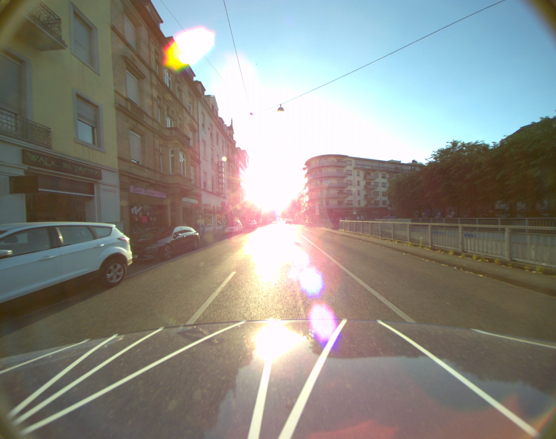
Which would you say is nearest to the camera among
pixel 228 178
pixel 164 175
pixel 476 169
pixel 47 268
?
pixel 47 268

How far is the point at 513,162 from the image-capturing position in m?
14.6

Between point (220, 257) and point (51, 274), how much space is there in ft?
18.4

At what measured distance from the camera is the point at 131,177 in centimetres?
1188

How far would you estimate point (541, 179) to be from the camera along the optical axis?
41.1 feet

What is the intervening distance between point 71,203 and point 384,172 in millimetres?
67863

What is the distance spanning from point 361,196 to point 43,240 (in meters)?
60.5

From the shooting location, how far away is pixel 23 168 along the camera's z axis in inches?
278

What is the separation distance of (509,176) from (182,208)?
85.8ft

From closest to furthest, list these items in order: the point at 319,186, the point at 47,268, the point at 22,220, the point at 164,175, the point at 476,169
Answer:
1. the point at 47,268
2. the point at 22,220
3. the point at 164,175
4. the point at 476,169
5. the point at 319,186

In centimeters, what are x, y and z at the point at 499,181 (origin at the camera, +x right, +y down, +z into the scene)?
(1738, -315, 1543)

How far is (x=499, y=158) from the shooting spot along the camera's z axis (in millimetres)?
15173

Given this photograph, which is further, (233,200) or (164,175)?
(233,200)

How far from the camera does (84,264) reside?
4274mm

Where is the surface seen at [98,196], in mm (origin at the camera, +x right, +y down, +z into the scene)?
(-9214, -1310, 9983)

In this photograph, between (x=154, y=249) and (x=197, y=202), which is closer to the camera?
(x=154, y=249)

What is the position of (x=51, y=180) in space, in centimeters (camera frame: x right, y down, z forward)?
(-952, -170, 816)

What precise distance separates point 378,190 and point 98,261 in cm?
6569

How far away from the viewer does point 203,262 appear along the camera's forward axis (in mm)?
7946

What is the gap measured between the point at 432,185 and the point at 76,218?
29142mm

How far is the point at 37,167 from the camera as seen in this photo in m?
7.39

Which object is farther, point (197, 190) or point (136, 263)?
point (197, 190)

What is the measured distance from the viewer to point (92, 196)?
9796 millimetres
